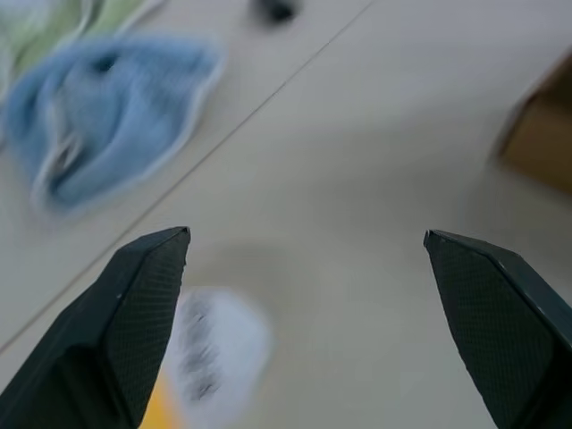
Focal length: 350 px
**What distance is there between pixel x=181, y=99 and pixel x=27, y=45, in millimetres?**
~227 mm

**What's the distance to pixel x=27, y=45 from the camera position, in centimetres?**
~37.6 cm

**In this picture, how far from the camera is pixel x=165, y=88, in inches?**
~11.2 in

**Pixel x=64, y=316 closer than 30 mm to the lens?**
No

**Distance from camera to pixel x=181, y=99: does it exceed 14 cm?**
Yes

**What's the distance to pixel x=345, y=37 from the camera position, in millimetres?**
~340 mm

